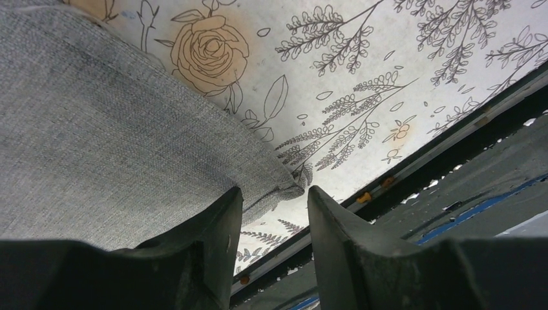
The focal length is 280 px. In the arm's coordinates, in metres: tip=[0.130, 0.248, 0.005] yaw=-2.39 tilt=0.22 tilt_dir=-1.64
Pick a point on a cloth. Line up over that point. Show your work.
Cloth: at (126, 152)
Where the gripper would land: (274, 189)
Offset right in the picture ≈ -0.064 m
Offset up in the picture ≈ 0.035 m
Picture right, in the arm's axes = (cos(yaw), sin(yaw)) = (cos(-2.39), sin(-2.39)) = (-0.731, -0.683)
Picture up, in the arm's axes = (-sin(yaw), cos(yaw)) = (0.683, -0.731)
Move = offset right × picture right + offset up × picture up = -0.064 × (-0.731, -0.683) + 0.035 × (0.683, -0.731) = (0.071, 0.018) m
Goal = tip + move = (0.130, 0.248) + (0.071, 0.018) = (0.201, 0.266) m
Distance to move = √(0.071² + 0.018²) = 0.073 m
Lined up to begin with (within 0.02 m)? 0.073 ≥ 0.02, so no
